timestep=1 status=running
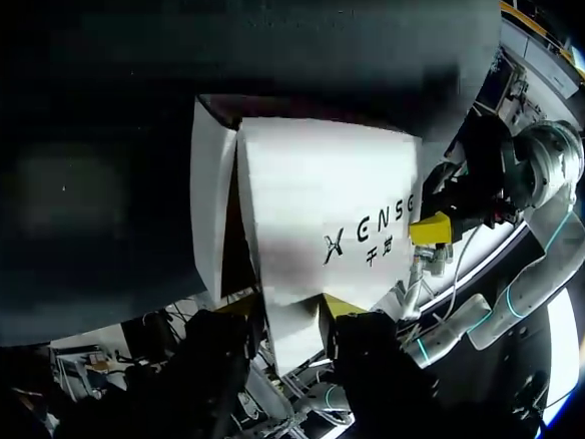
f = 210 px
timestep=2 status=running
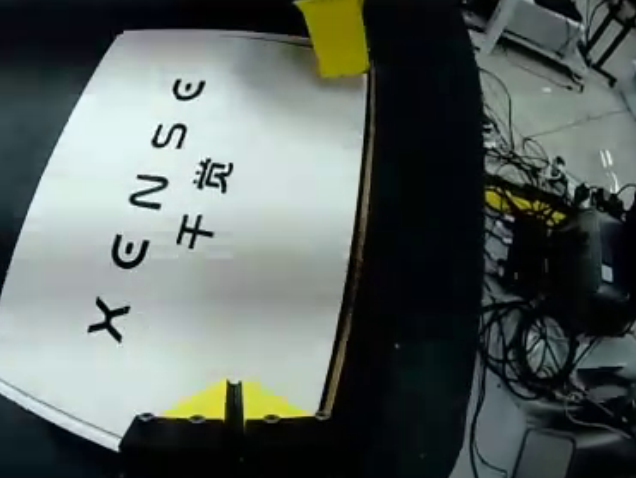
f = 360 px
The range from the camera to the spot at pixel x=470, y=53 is 23.4 centimetres.
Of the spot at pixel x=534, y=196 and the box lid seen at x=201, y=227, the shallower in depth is the box lid seen at x=201, y=227.
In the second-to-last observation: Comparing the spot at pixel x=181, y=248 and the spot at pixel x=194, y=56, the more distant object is the spot at pixel x=181, y=248.
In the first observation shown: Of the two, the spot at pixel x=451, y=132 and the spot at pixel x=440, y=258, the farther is the spot at pixel x=440, y=258.
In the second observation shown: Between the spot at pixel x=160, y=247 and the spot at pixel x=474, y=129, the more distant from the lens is the spot at pixel x=474, y=129.
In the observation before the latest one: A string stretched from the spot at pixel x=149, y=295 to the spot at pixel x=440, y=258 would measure 153.5 centimetres.
